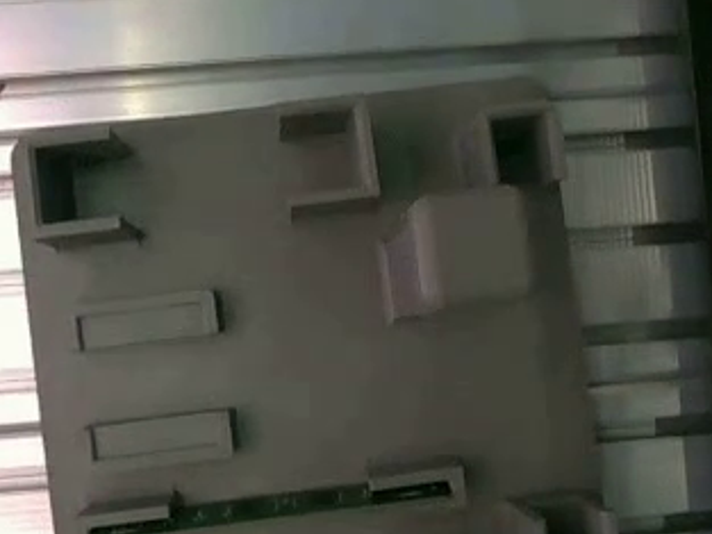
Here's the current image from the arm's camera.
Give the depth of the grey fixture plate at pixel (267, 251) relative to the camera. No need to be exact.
approx. 0.36 m
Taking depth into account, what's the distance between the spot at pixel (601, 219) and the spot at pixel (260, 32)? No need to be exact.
approx. 0.16 m
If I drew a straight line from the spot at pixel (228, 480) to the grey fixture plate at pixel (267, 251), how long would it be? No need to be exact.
approx. 0.09 m
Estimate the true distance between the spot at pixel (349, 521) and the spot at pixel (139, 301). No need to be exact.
approx. 0.12 m
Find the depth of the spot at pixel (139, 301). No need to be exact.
approx. 0.34 m
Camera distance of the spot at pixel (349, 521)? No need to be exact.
approx. 0.35 m
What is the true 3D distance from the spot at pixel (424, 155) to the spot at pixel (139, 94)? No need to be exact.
approx. 0.12 m
